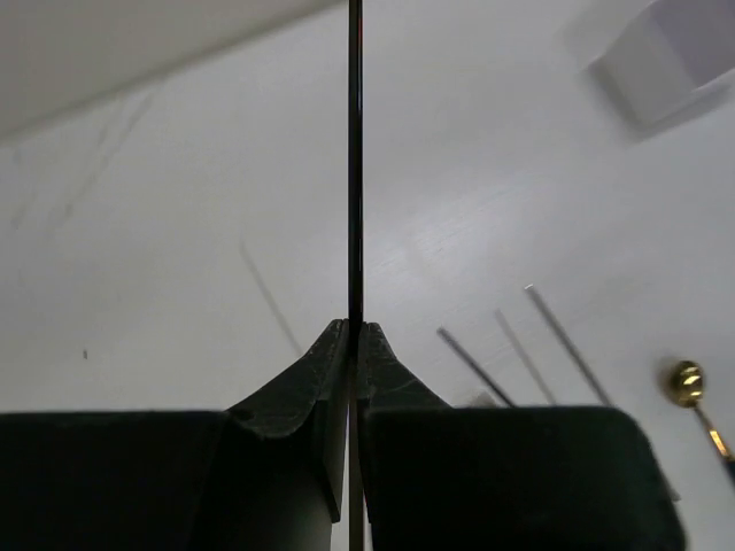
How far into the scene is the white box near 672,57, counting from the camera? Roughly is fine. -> approx. 416 millimeters
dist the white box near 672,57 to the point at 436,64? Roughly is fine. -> approx. 218 millimeters
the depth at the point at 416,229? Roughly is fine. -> approx. 412 millimeters
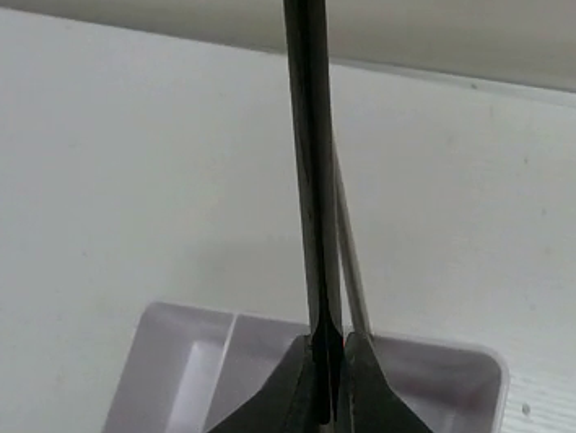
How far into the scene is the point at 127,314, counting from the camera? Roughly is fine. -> approx. 352 millimeters
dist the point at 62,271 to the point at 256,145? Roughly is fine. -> approx. 128 millimeters
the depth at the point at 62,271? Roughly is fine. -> approx. 368 millimeters
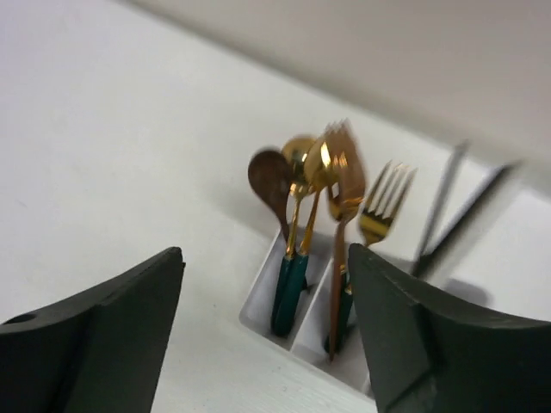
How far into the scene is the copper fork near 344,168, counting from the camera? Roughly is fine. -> approx. 226 millimeters
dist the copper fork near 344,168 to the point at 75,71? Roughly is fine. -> approx. 369 millimeters
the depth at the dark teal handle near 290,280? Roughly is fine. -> approx. 300 millimeters
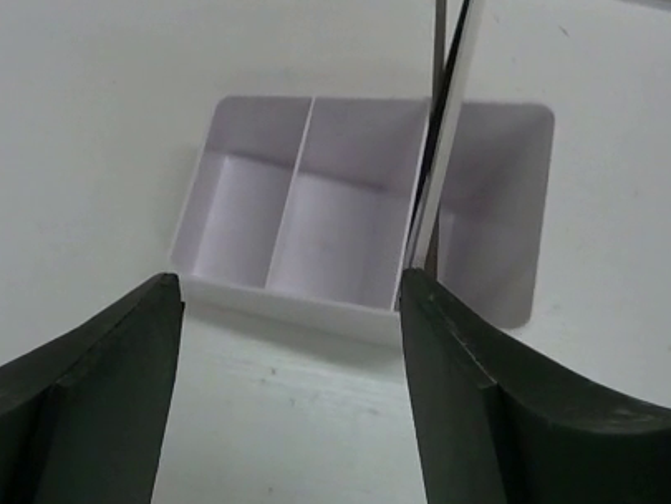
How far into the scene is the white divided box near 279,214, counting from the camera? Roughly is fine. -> approx. 374 millimeters
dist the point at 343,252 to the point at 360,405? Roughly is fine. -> approx. 83 millimeters
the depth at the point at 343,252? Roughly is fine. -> approx. 373 millimeters
